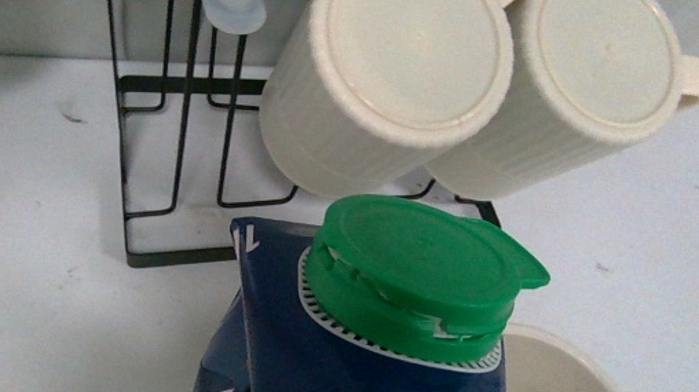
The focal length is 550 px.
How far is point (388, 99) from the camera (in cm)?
17.7
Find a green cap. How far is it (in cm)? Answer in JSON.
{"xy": [420, 268], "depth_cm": 7.3}
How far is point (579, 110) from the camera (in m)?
0.200
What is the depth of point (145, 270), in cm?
28.3
